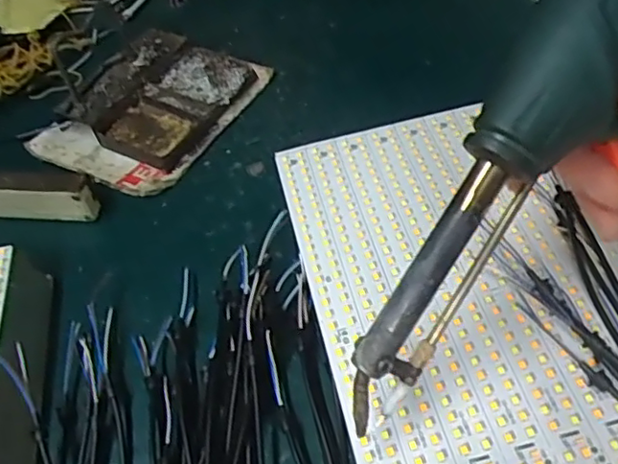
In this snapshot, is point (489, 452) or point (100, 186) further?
point (100, 186)

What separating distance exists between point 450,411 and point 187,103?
0.940 ft

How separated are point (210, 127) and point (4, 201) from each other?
0.461ft

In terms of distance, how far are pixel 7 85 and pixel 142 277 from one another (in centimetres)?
23.9

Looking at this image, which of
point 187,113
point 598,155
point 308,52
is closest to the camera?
point 598,155

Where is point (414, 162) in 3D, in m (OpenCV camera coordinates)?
(0.059, -0.039, 0.336)

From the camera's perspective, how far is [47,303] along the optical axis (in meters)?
0.335

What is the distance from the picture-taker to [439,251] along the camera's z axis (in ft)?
0.677

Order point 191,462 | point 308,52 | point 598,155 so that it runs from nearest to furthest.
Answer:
1. point 598,155
2. point 191,462
3. point 308,52

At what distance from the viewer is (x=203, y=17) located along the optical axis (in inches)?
20.51

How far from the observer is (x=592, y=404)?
9.38 inches

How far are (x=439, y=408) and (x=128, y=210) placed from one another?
0.777 ft

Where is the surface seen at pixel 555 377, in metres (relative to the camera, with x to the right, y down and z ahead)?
(0.101, 0.059, 0.247)

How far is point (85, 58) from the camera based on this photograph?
1.627 feet

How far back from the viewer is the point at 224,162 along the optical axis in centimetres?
40.6

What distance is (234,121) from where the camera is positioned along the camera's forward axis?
17.02 inches

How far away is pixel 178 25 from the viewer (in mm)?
512

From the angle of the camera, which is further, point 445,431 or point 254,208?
point 254,208

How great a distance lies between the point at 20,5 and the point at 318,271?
1.328 feet

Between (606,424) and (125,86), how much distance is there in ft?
1.198

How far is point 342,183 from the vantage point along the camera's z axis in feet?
1.095

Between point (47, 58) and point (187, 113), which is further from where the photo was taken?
point (47, 58)

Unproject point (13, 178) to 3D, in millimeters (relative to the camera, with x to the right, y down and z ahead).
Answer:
(-182, -33, 373)
